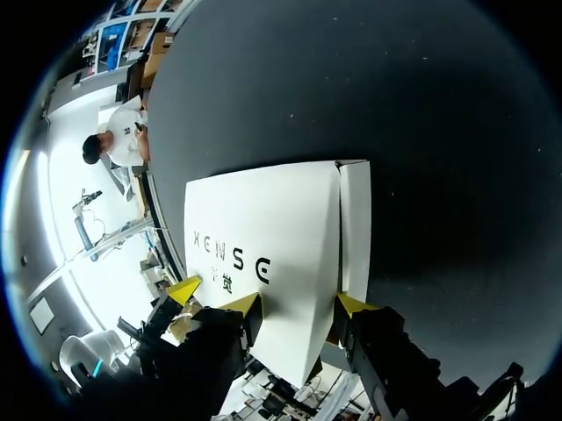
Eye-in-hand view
Q: Guess how far pixel (169, 169) is from the lens. No need to be exact.
A: 35 cm.
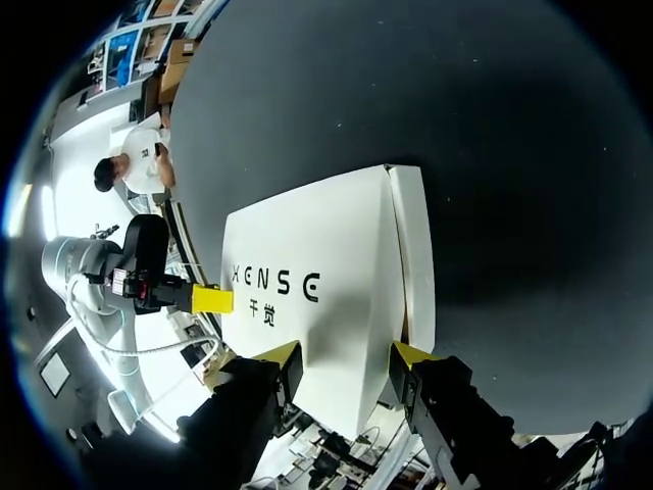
Q: Guess how far pixel (363, 204) is from the lens. No need to be exact.
A: 11 cm.
